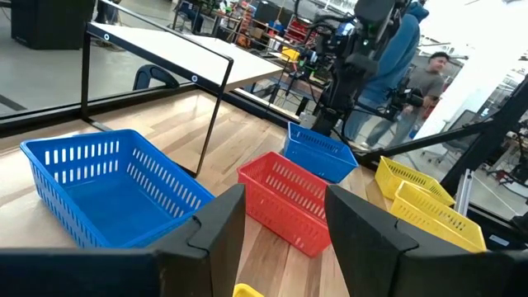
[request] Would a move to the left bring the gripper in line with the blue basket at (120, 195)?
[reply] Yes
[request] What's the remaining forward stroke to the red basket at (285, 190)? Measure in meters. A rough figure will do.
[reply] Approximately 0.29m
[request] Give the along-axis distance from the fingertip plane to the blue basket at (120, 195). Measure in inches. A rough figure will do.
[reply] Approximately 7in
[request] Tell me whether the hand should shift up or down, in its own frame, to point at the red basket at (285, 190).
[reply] Down
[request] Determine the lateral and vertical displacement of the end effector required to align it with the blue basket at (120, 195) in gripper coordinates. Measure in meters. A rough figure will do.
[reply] Left: 0.18m, down: 0.10m
